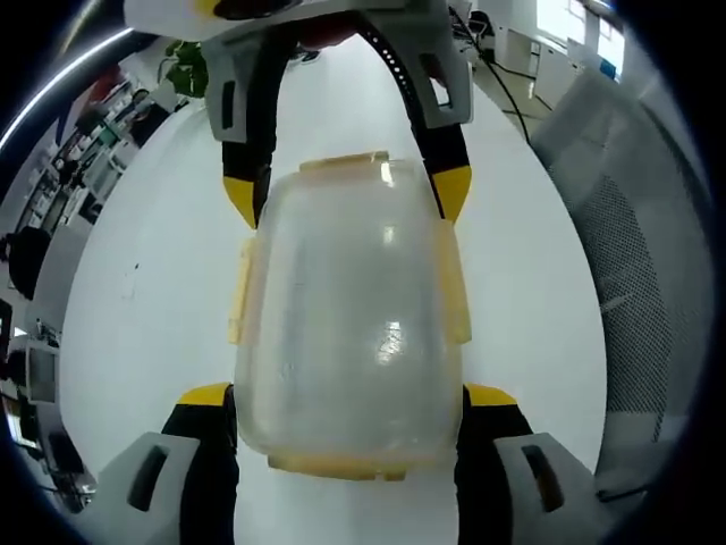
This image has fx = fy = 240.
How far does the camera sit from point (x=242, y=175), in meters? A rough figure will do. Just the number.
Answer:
0.11
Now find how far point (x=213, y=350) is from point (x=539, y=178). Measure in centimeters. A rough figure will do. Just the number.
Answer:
39
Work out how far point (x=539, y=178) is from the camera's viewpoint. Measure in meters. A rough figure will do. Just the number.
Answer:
0.20
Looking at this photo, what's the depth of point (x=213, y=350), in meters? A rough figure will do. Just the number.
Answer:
0.19
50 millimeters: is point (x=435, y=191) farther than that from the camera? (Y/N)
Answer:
Y
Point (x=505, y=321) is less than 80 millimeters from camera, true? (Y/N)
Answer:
N
